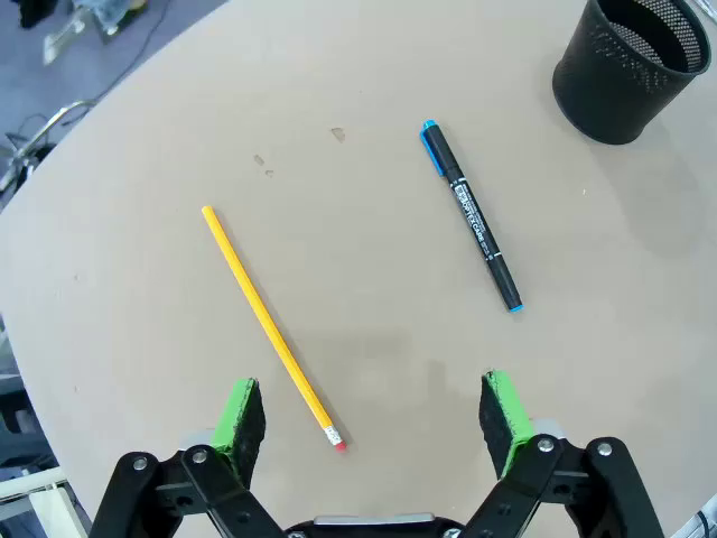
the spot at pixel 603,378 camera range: 22.3cm
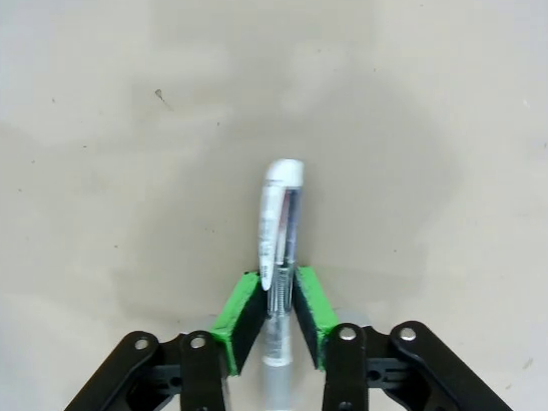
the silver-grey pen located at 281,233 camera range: 13.3cm
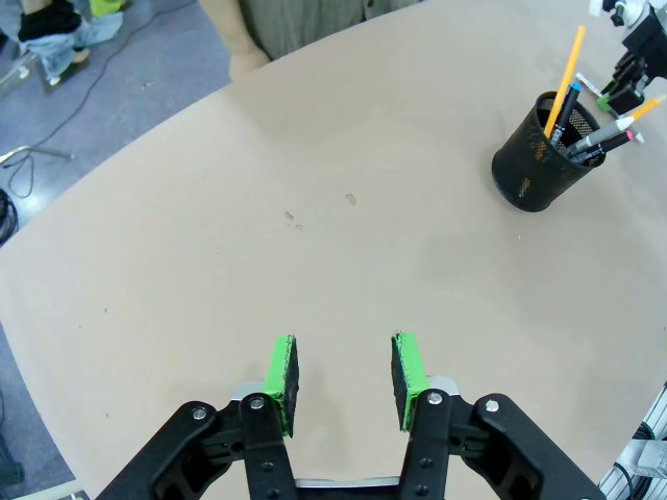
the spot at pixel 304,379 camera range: 29.8cm
